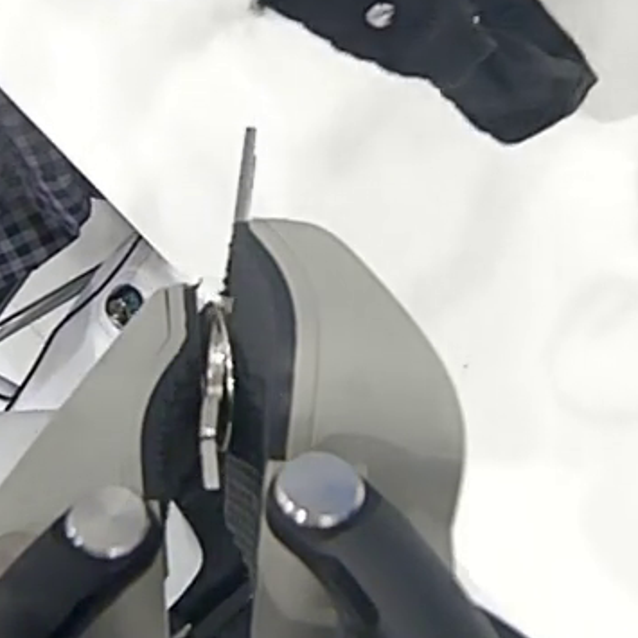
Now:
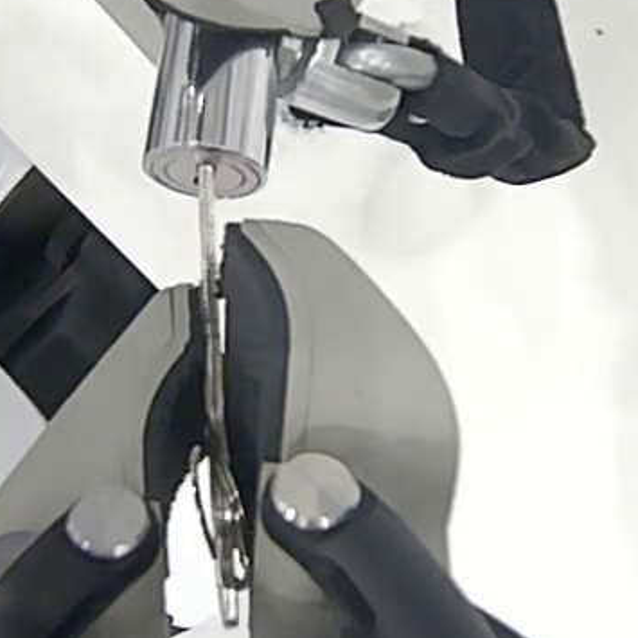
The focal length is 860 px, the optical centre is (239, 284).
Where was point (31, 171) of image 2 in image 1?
hidden
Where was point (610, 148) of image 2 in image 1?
out of view
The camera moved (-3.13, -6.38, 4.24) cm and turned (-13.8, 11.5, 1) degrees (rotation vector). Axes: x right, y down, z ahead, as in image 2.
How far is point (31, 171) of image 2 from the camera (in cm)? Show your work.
Same point in image 1: hidden, so can't triangulate
Estimated depth ≈ 78.0 cm
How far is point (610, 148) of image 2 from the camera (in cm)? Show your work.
Same point in image 1: out of view, so can't triangulate
Estimated depth ≈ 34.1 cm
